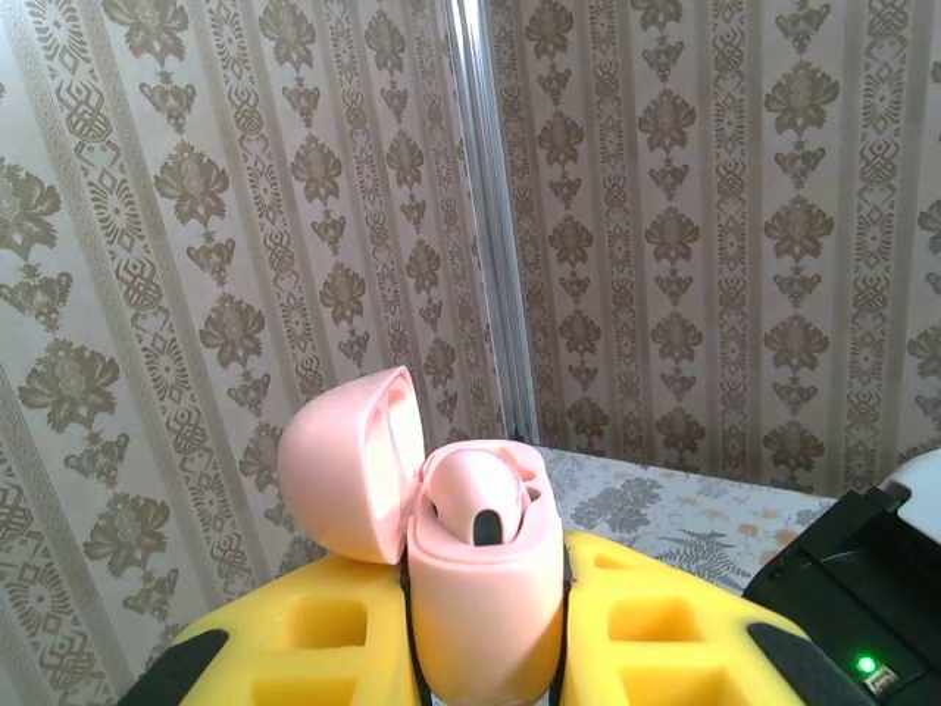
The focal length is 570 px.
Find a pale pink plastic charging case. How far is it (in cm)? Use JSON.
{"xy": [355, 469], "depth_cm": 6.6}
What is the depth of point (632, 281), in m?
0.77
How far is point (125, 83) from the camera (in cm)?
45.6
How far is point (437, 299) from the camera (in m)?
0.78
